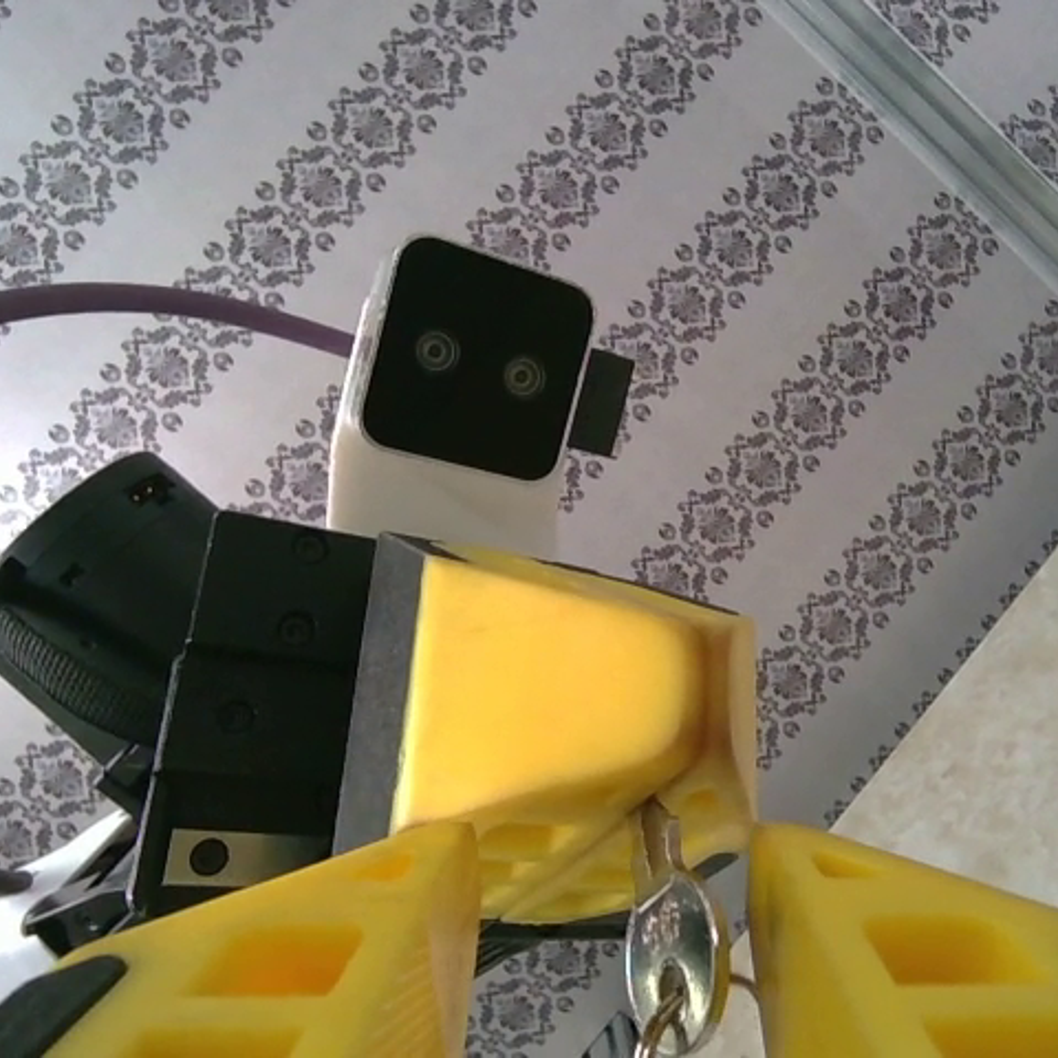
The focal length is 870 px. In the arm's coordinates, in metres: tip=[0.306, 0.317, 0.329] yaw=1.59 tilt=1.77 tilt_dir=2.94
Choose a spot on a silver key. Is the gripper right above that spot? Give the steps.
Silver key: pixel (675, 937)
Spot straight below the gripper: (614, 865)
Offset right in the picture ~ 0.001 m
Offset up in the picture ~ -0.005 m
Picture right, in the arm's axes = (cos(yaw), sin(yaw)) = (cos(1.59), sin(1.59)) = (-0.019, 1.000)
Picture up, in the arm's axes = (-sin(yaw), cos(yaw)) = (-1.000, -0.019)
Move = offset right * picture right + offset up * picture up = 0.001 * (-0.019, 1.000) + (-0.005) * (-1.000, -0.019) = (0.005, 0.001) m
Goal = tip + move = (0.306, 0.317) + (0.005, 0.001) = (0.311, 0.318) m
Length of the move = sqrt(0.005**2 + 0.001**2) = 0.005 m
Lined up (within 0.02 m)? 0.005 < 0.02, so yes
